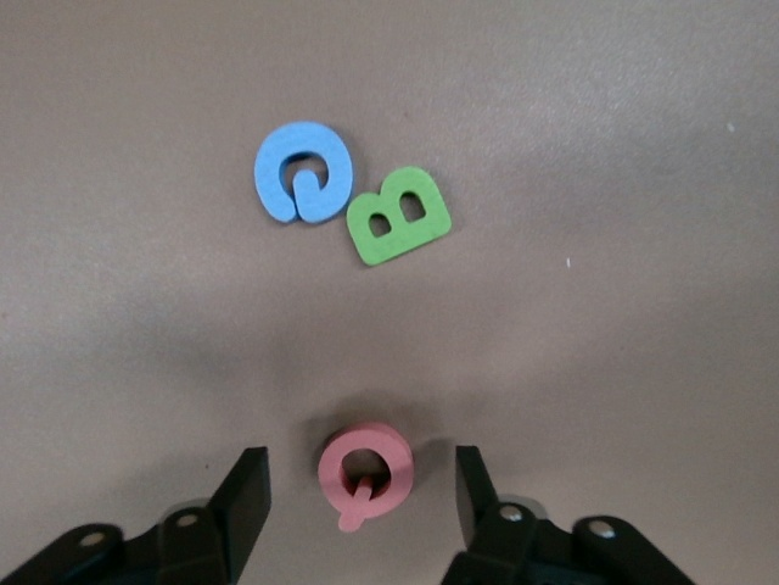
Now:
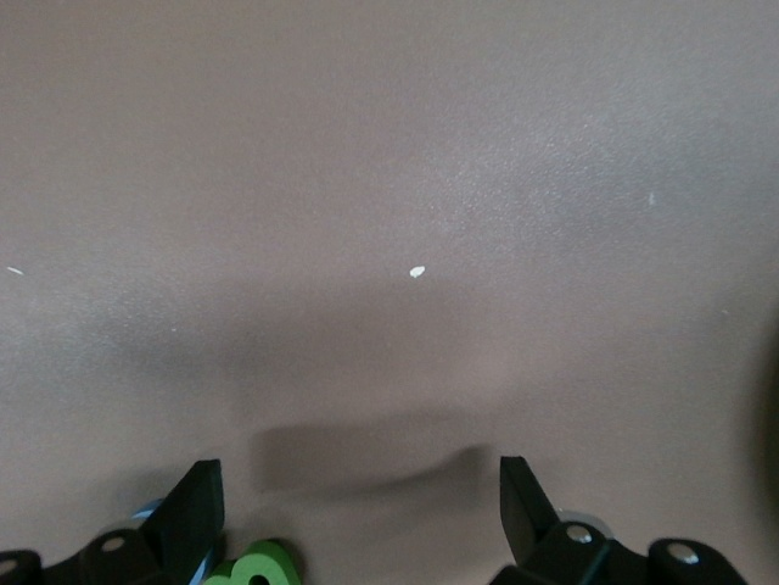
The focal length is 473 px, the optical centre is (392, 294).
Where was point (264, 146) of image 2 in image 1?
out of view
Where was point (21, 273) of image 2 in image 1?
out of view
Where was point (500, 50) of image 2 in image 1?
out of view
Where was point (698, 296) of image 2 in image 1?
out of view
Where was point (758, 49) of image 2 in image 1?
out of view
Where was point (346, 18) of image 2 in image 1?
out of view
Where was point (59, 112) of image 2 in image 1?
out of view
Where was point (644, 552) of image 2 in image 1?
on the gripper
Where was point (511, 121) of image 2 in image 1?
out of view
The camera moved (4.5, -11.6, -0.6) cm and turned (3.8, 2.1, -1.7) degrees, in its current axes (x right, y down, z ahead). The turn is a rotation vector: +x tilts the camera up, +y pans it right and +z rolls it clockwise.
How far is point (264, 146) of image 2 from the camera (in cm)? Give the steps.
In image 1: out of view, so can't triangulate
Depth ~ 15.6 cm
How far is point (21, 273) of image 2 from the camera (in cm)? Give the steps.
In image 1: out of view, so can't triangulate
Depth ~ 15.7 cm
